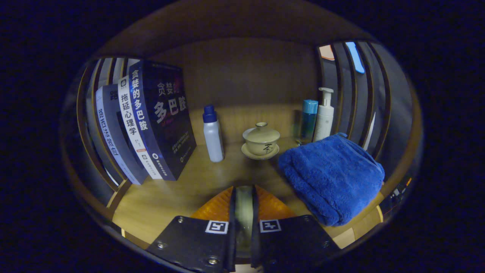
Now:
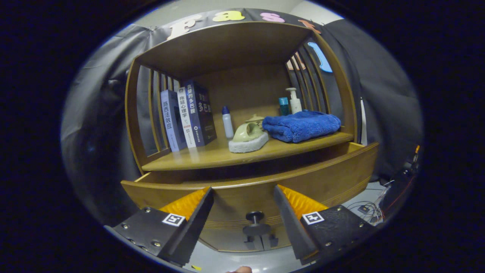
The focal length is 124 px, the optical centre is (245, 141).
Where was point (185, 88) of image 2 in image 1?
[128, 79]
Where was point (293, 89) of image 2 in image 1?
[329, 91]
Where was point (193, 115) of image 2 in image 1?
[145, 134]
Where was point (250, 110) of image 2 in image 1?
[251, 108]
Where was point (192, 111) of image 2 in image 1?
[143, 126]
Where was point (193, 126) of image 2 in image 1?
[151, 153]
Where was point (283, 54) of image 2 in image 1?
[324, 35]
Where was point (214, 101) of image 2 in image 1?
[192, 90]
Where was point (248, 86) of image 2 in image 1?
[254, 68]
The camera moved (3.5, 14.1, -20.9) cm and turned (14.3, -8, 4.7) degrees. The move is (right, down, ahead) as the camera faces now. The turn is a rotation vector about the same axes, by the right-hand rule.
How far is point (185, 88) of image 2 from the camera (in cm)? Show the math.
Match in image 1: (128, 79)
Lens distortion: too large to triangulate
Estimated depth ≈ 36.7 cm
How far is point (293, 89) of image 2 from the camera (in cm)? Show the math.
Match in image 1: (329, 91)
Lens distortion: too large to triangulate
Estimated depth ≈ 44.0 cm
